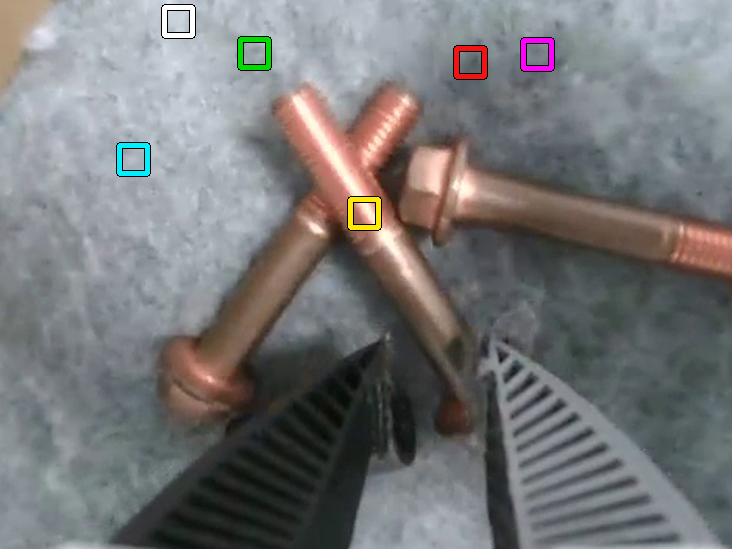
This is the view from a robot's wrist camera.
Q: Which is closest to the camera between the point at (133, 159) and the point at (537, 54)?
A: point at (537, 54)
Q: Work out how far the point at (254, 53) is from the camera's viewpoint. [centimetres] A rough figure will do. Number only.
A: 13
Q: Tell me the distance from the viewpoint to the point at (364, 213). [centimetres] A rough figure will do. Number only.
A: 12
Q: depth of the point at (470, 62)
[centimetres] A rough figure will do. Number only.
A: 12
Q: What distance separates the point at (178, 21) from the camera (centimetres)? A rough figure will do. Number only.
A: 13
